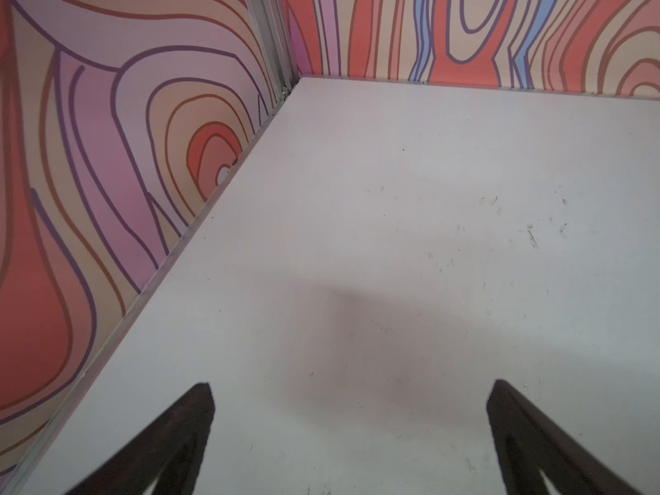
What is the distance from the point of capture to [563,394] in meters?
0.167

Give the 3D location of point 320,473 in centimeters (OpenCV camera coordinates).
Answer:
(-0.5, 12.8, 17.0)

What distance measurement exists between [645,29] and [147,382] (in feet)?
1.879

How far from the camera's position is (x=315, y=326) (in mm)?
218

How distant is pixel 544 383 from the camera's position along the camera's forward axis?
17.1cm

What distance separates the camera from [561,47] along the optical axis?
0.310 metres

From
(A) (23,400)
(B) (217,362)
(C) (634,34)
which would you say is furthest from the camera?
(C) (634,34)

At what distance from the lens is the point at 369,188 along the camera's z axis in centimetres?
28.4

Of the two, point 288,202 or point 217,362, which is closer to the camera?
point 217,362

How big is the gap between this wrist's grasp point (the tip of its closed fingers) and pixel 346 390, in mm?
105

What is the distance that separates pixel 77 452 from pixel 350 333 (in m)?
0.201

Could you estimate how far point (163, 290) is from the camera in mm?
260

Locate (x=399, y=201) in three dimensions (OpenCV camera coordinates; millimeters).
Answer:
(69, -43, 268)

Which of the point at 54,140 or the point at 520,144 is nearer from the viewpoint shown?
the point at 54,140

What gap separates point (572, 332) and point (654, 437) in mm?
61

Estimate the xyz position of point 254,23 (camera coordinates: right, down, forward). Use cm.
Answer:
(-10.5, -29.5, 39.2)

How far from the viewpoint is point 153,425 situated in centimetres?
7.5

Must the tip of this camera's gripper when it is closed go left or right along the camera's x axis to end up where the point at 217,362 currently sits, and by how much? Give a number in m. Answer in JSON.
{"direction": "left", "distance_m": 0.090}

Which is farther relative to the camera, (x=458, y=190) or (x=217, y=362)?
(x=458, y=190)

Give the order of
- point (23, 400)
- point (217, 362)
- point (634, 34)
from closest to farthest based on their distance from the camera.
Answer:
point (217, 362), point (23, 400), point (634, 34)

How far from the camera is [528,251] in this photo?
0.219m

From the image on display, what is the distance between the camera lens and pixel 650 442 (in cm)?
14.8

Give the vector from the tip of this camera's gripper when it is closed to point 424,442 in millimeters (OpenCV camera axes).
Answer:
(53, 62, 73)

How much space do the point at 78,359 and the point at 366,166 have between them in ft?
1.088

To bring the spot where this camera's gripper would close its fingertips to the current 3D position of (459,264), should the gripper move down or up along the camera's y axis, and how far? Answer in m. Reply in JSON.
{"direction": "up", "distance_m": 0.037}

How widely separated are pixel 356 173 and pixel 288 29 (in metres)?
0.271

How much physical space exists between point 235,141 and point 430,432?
15.71 inches
